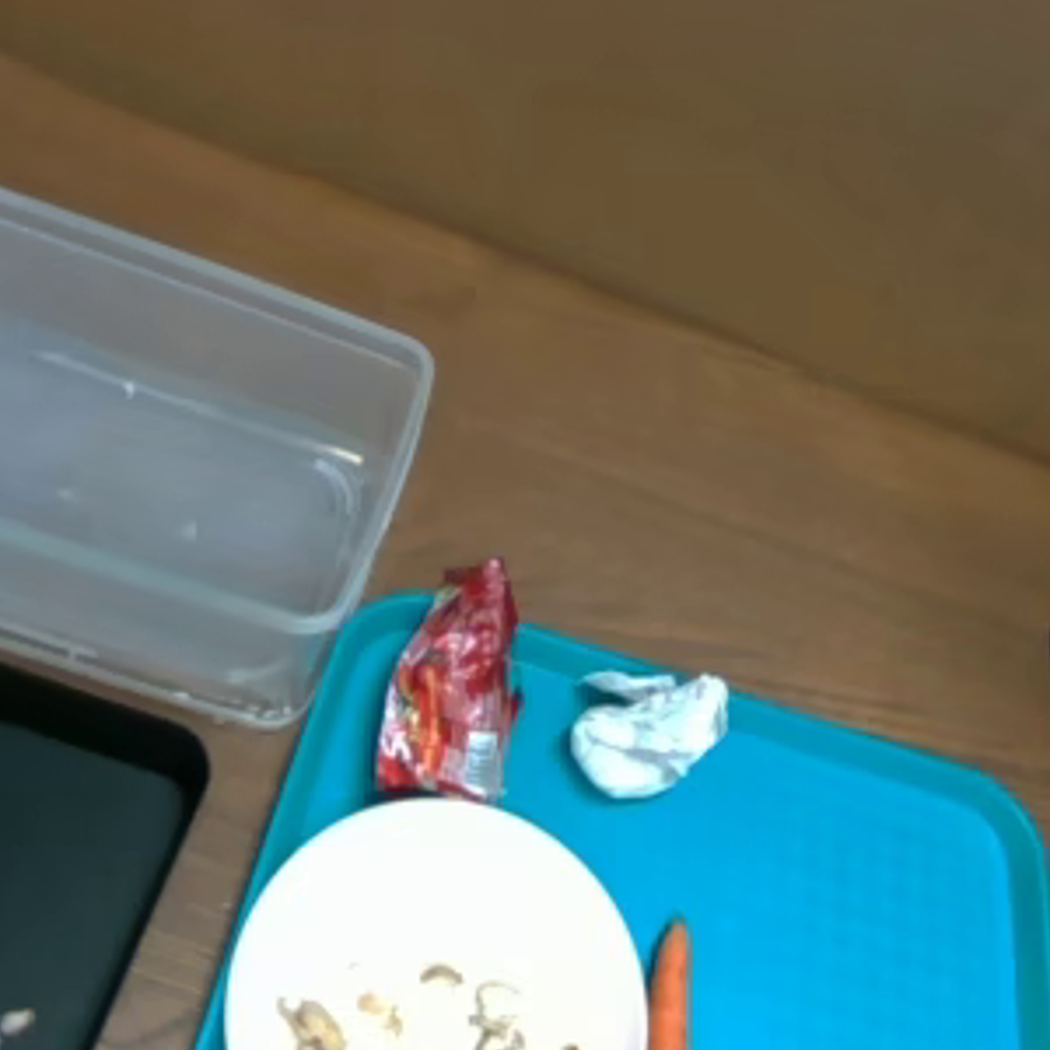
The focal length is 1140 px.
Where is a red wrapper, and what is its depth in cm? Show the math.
Pixel: (449, 701)
Edge pixels: (442, 793), (459, 573)
Size in pixels = sqrt((459 - 442)**2 + (793 - 573)**2) = 221 px
Actual size ~ 11.4 cm
Distance = focal length * actual size / size in pixels = 1140 * 11.4 / 221 = 58.8 cm
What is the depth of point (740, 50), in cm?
65.2
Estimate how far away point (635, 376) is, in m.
0.769
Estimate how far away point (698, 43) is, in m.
0.656
